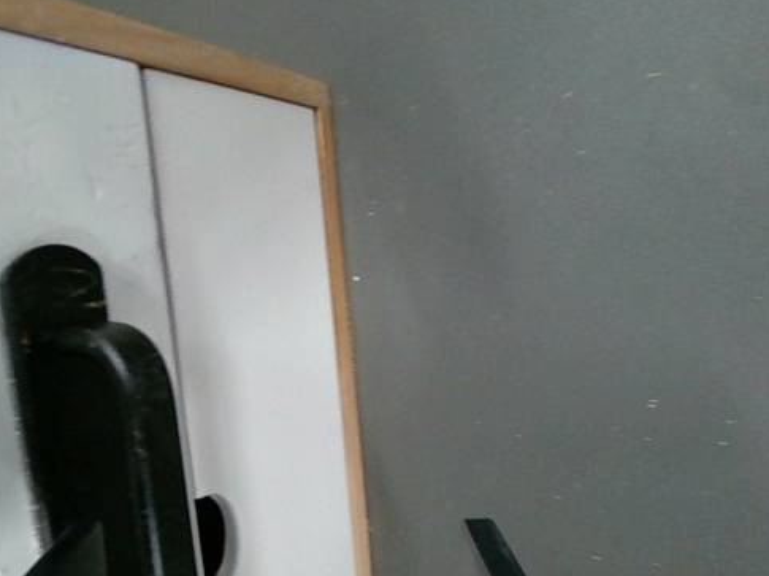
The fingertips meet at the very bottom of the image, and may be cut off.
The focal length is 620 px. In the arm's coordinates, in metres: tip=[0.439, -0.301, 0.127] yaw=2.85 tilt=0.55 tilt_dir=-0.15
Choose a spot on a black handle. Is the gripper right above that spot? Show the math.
Black handle: pixel (121, 467)
Spot straight below the gripper: (453, 422)
Gap right in the picture ~ -0.024 m
Gap up in the picture ~ 0.032 m, after correcting for the viewing angle (in raw pixels, the point is below the landing spot)
Picture right, in the arm's axes = (cos(yaw), sin(yaw)) = (cos(2.85), sin(2.85)) = (-0.958, 0.287)
Picture up, in the arm's axes = (-sin(yaw), cos(yaw)) = (-0.287, -0.958)
Move = gap right * picture right + gap up * picture up = -0.024 * (-0.958, 0.287) + 0.032 * (-0.287, -0.958) = (0.014, -0.038) m
Target = tip + move = (0.439, -0.301) + (0.014, -0.038) = (0.453, -0.339) m
Distance to move = sqrt(0.014**2 + (-0.038)**2) = 0.040 m
Lined up (within 0.02 m)? 0.040 >= 0.02, so no
